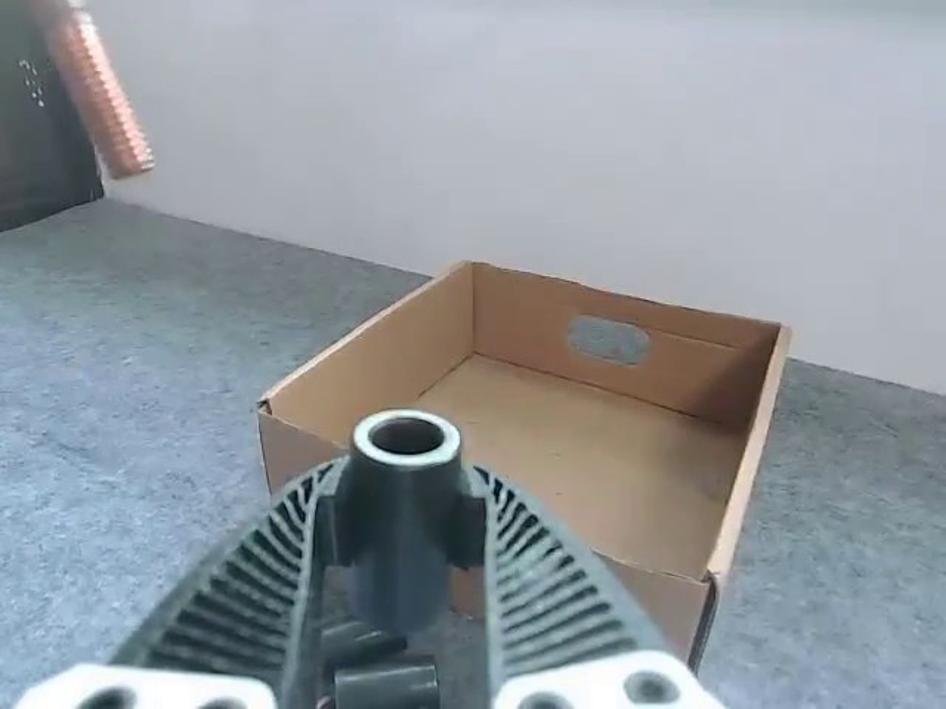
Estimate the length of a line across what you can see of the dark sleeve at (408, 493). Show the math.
Actual size ≈ 4.2 cm
Edges: (408, 409), (408, 634)
Size in the image = 634 − 409 = 225 px
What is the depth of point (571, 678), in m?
0.075
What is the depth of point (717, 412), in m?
0.383
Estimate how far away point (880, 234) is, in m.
0.415
